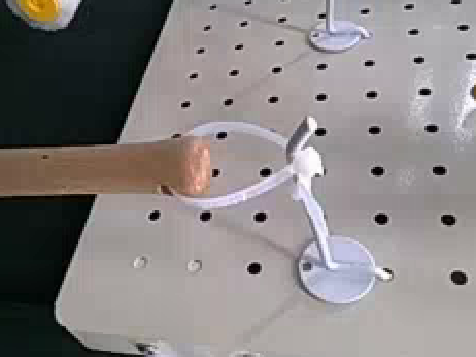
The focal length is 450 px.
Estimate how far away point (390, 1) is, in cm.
31.4
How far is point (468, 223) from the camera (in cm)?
20.0
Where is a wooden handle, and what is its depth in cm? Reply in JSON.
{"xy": [161, 166], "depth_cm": 14.0}
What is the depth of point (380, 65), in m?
0.276
